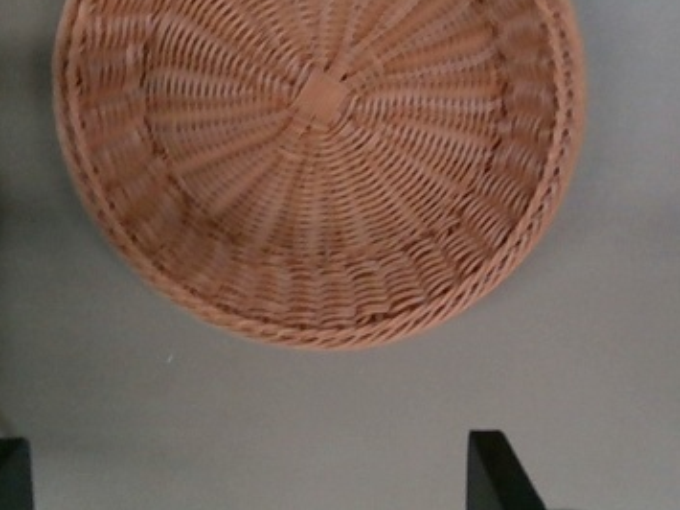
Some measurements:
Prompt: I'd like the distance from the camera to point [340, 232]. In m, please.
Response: Around 0.476 metres.

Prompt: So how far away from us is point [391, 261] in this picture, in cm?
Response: Around 47.4 centimetres.

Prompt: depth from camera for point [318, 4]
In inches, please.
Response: Around 16.6 inches.

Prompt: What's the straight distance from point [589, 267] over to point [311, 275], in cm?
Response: Around 18.4 centimetres.

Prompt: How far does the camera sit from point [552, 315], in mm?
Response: Around 507 millimetres.

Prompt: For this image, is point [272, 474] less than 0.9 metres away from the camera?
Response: Yes.

